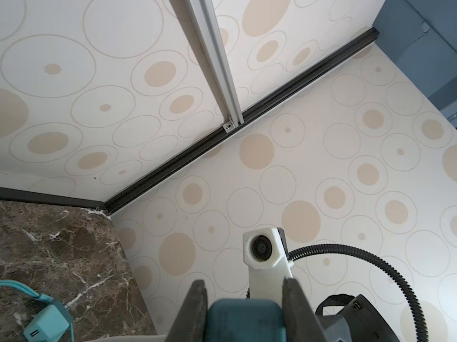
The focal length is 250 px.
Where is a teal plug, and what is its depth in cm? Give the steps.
Pixel: (48, 325)
Opposite edges: (35, 317), (58, 340)
Apparent size = sqrt((58 - 35)^2 + (340 - 317)^2) = 33 px
Real size ≈ 4.3 cm
Distance from the camera = focal length * real size / apparent size = 250 * 4.3 / 33 = 32.6 cm
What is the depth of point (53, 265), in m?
0.426
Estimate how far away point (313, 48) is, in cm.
69.1
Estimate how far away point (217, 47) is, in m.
0.422
